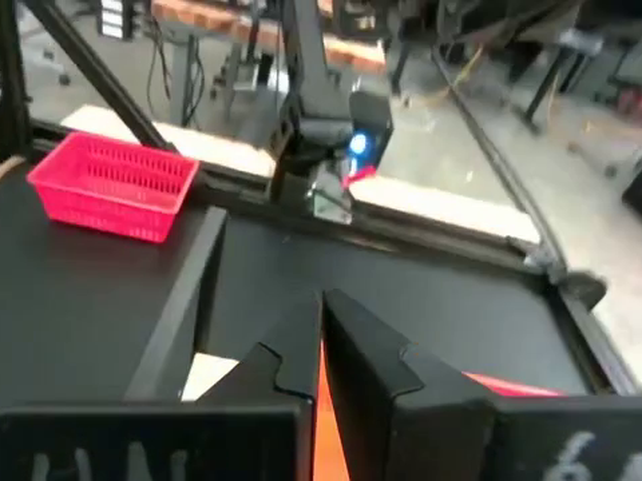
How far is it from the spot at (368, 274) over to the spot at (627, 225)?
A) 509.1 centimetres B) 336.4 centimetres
B) 336.4 centimetres

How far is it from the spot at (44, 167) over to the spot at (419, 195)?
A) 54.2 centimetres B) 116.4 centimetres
A) 54.2 centimetres

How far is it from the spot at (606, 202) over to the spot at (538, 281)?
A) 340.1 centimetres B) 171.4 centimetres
A) 340.1 centimetres

